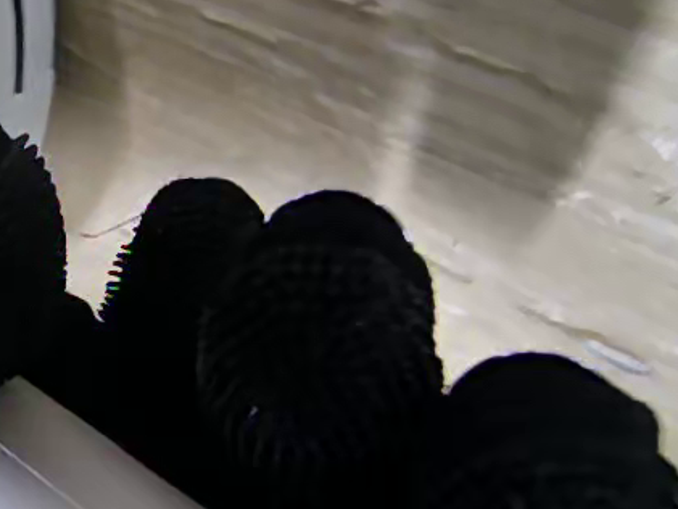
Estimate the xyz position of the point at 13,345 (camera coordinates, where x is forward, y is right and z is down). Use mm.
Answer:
(84, -32, 9)

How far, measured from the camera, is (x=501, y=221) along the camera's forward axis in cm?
14.5

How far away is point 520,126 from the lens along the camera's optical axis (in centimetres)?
13.2

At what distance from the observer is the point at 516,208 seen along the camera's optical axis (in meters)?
0.142

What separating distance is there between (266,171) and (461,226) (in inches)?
1.29

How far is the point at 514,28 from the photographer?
123mm

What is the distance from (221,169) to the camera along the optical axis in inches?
6.37

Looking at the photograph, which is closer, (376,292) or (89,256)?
(376,292)

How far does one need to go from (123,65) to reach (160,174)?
24 mm

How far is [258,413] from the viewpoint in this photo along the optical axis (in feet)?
0.291

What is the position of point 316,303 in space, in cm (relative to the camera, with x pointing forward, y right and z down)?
(9.0, -0.2, 0.5)

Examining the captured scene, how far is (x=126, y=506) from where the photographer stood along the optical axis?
0.087m

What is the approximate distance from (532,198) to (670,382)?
0.037 m

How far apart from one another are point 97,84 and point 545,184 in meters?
0.077

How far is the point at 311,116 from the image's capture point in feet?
0.477

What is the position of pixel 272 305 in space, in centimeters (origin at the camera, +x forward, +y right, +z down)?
(9.0, -0.7, 0.5)

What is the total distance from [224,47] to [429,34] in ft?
0.106

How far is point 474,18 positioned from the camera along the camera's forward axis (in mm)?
124

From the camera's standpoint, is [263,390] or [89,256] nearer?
[263,390]

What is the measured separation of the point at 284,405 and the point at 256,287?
1.2cm
